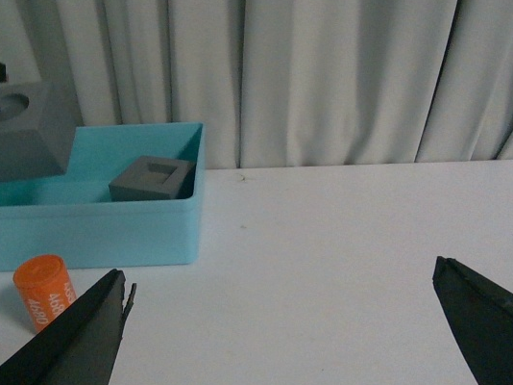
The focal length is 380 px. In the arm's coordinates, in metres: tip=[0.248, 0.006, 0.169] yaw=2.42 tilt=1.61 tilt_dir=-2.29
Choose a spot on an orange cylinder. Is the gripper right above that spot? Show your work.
Orange cylinder: pixel (41, 278)
Where the gripper would land: below the image
Gap right in the image: about -0.192 m
Gap up in the image: about 0.194 m
Image right, in the arm's axes = (cos(yaw), sin(yaw)) = (cos(2.42), sin(2.42)) = (-0.751, 0.661)
Image up, in the arm's axes = (-sin(yaw), cos(yaw)) = (-0.661, -0.751)
Move = gap right * image right + gap up * image up = -0.192 * (-0.751, 0.661) + 0.194 * (-0.661, -0.751) = (0.016, -0.273) m
New position = tip + move = (0.248, 0.006) + (0.016, -0.273) = (0.264, -0.267) m
Length of the move = sqrt(0.016^2 + (-0.273)^2) = 0.273 m
Lined up (within 0.02 m)? 0.273 >= 0.02, so no
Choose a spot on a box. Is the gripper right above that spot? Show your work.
Box: pixel (150, 230)
Where the gripper would land: below the image
Gap right in the image: about -0.112 m
Gap up in the image: about 0.294 m
Image right, in the arm's axes = (cos(yaw), sin(yaw)) = (cos(2.42), sin(2.42)) = (-0.751, 0.661)
Image up, in the arm's axes = (-sin(yaw), cos(yaw)) = (-0.661, -0.751)
Move = gap right * image right + gap up * image up = -0.112 * (-0.751, 0.661) + 0.294 * (-0.661, -0.751) = (-0.110, -0.295) m
New position = tip + move = (0.248, 0.006) + (-0.110, -0.295) = (0.138, -0.289) m
Length of the move = sqrt((-0.110)^2 + (-0.295)^2) = 0.315 m
Lined up (within 0.02 m)? 0.315 >= 0.02, so no
